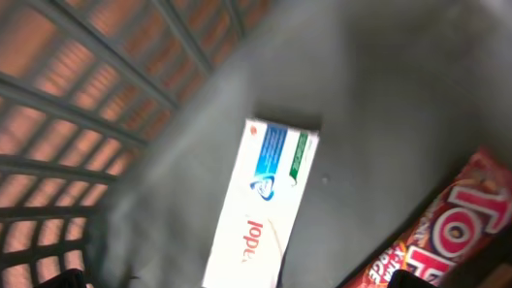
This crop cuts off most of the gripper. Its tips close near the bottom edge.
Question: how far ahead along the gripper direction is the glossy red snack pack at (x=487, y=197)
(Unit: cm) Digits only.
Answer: 10.7

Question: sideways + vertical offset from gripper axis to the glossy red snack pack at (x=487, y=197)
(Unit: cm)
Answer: 16.7 right, 3.1 down

